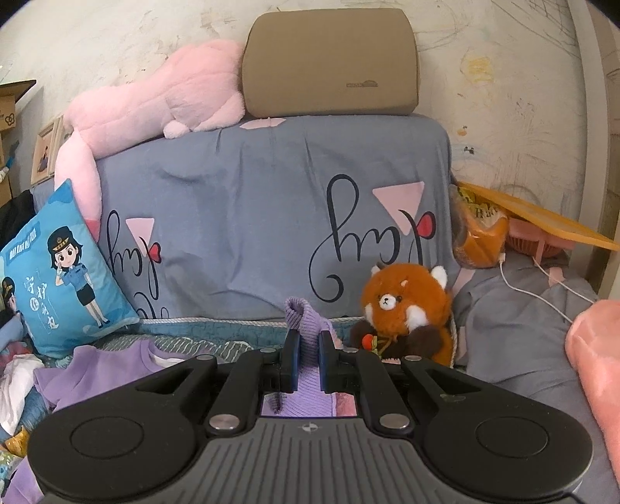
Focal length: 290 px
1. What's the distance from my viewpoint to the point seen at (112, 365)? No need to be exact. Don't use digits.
Forty-nine centimetres.
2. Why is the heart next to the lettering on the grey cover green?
It's red, not green.
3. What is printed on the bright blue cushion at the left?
A cartoon girl in uniform, with white writing
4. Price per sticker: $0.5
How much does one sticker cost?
One sticker costs $0.5.
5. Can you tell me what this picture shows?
A black gripper is in front of a cluttered bed or couch area with a grey fabric-covered back, soft toys, a cushion and clothes against a stained wall.
